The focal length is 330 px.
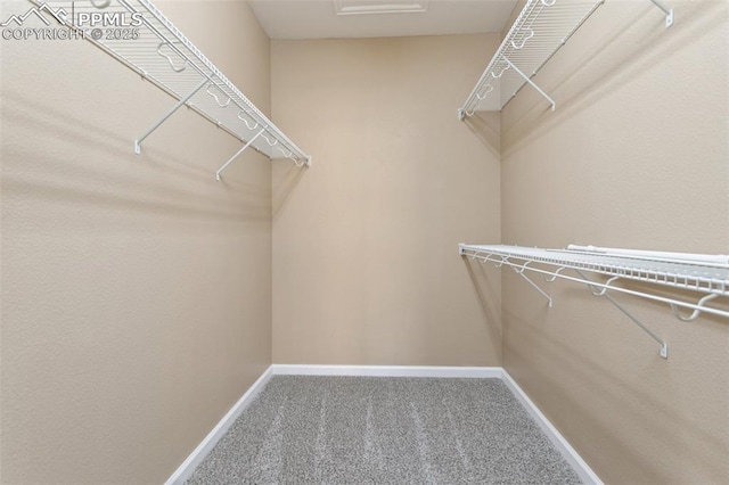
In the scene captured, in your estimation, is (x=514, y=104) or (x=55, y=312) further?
(x=514, y=104)

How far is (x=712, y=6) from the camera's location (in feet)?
2.63

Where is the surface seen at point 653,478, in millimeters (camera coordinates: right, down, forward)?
(876, 717, 990)

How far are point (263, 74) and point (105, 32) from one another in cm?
146

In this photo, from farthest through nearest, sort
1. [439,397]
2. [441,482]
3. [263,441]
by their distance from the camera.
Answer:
[439,397] → [263,441] → [441,482]

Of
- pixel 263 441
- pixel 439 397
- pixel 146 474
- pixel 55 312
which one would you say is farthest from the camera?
pixel 439 397

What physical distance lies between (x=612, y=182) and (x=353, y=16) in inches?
73.2

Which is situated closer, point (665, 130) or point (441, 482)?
point (665, 130)

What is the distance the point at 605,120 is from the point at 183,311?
5.82 feet

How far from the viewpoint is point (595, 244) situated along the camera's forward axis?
1247 mm

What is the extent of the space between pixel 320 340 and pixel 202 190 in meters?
1.38

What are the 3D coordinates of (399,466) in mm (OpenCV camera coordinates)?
(151, 975, 1421)

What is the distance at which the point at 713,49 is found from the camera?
2.61ft

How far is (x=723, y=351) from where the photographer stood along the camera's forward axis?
0.78m

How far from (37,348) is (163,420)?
606mm

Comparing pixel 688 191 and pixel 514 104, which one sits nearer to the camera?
pixel 688 191

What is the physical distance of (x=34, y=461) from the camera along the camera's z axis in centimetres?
75

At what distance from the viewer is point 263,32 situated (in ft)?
7.49

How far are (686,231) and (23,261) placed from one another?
1623mm

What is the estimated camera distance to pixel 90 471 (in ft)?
2.91

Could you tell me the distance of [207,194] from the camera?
1.53 metres

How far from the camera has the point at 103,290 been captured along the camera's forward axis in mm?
937

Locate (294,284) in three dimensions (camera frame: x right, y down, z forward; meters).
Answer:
(-0.52, 0.31, 2.41)
